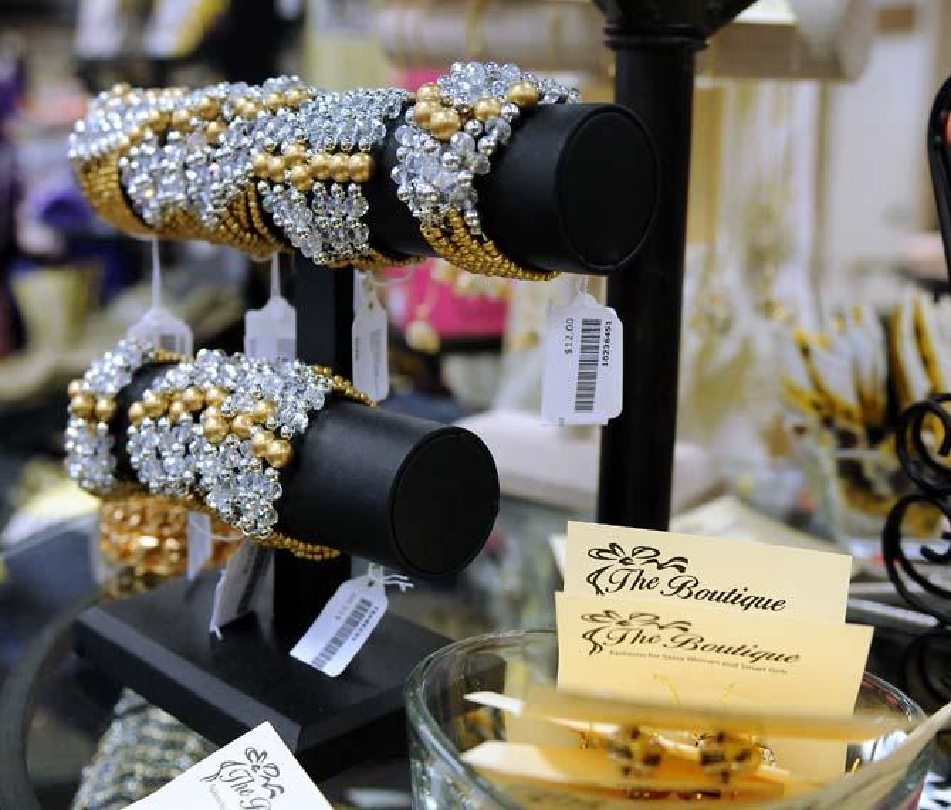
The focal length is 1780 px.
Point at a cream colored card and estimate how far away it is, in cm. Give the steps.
Pixel: (708, 656)
Endpoints: (558, 641), (862, 670)
Span in the image = sqrt((862 - 558)^2 + (670 - 641)^2) = 305 px
Real span ≈ 8.9 cm
Depth = focal length * real span / span in the image = 1780 * 8.9 / 305 = 51.9 cm
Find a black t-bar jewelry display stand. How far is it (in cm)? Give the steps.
Pixel: (378, 468)
Endpoints: (207, 735), (611, 105)
Span in the image = sqrt((611 - 207)^2 + (735 - 105)^2) = 748 px
Real span ≈ 23.5 cm
Depth = focal length * real span / span in the image = 1780 * 23.5 / 748 = 55.9 cm
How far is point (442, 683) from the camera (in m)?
0.539
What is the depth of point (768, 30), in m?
0.768
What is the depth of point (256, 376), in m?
0.589
